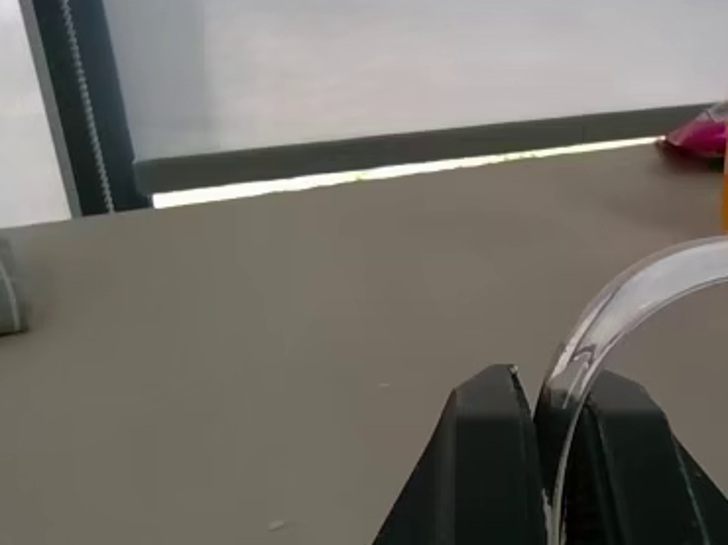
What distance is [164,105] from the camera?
0.651m

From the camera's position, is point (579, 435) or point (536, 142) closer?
point (579, 435)

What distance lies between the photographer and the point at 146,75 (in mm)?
644

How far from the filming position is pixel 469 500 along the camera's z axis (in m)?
0.066

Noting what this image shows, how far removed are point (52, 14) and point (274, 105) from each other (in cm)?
17.3

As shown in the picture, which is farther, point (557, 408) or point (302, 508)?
point (302, 508)

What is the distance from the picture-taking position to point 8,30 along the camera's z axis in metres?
0.634

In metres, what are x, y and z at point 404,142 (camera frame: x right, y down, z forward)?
(0.037, -0.113, 0.694)

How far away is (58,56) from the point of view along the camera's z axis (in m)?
0.631

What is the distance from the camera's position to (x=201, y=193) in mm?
673

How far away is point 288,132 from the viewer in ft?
2.226

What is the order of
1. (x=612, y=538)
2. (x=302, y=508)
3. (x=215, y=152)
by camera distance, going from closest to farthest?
(x=612, y=538) < (x=302, y=508) < (x=215, y=152)

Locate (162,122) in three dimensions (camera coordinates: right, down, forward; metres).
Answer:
(-0.158, -0.118, 0.654)

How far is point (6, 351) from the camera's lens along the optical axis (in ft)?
1.072

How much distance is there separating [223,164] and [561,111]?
0.311 m

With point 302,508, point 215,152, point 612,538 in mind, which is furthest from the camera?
point 215,152

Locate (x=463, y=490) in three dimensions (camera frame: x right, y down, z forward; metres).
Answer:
(0.009, 0.019, 0.067)

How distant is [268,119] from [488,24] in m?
0.209

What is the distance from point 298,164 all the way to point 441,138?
0.423 feet

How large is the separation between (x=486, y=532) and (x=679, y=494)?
0.060 feet

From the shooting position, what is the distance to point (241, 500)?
0.696 feet

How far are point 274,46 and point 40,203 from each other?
0.746 feet

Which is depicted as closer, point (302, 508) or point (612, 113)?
point (302, 508)
